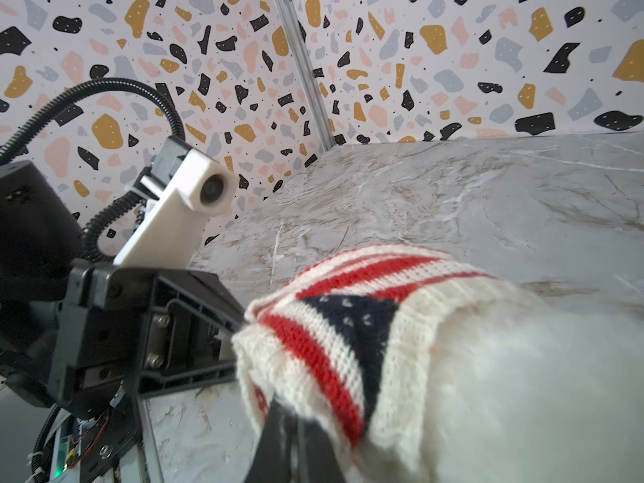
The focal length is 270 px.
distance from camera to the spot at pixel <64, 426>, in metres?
about 0.357 metres
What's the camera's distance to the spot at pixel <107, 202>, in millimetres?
about 563 millimetres
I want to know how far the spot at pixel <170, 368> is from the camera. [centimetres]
about 14.5 centimetres
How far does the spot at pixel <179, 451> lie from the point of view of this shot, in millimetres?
about 282 millimetres
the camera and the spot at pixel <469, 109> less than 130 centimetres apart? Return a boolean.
true
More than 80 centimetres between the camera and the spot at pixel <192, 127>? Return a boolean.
false
